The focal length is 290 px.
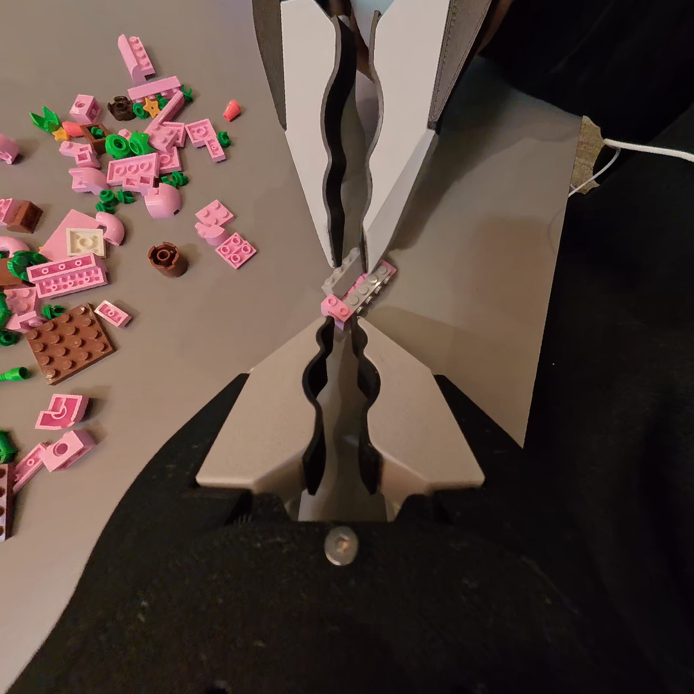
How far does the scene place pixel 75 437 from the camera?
13.2cm

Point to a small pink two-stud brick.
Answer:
[335,308]

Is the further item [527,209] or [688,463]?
[527,209]

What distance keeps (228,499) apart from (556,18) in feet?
0.977

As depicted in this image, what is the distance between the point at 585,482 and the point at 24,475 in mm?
259

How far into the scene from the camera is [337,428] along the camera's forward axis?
0.482ft

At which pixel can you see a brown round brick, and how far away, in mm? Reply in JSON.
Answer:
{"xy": [167, 259], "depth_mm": 155}

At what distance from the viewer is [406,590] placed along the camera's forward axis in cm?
4.5

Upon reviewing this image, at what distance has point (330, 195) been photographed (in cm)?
13.9

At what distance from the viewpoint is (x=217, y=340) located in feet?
0.512

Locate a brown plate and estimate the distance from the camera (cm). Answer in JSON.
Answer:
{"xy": [69, 343], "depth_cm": 14.8}

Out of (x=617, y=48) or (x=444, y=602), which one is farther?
(x=617, y=48)

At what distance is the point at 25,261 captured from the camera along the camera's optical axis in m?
0.148

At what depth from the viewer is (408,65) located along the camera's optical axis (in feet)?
0.342

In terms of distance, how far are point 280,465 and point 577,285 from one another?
19.5cm

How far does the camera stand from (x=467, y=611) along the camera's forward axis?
0.141ft

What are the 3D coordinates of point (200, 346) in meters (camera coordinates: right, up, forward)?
(-0.078, 0.000, 0.155)

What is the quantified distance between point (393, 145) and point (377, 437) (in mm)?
112

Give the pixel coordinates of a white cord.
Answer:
(638,148)

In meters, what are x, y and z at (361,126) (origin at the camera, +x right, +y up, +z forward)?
(0.010, 0.151, 0.200)

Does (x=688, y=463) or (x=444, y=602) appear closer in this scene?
(x=444, y=602)

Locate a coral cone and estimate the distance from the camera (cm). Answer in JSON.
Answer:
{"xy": [232, 110], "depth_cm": 19.1}
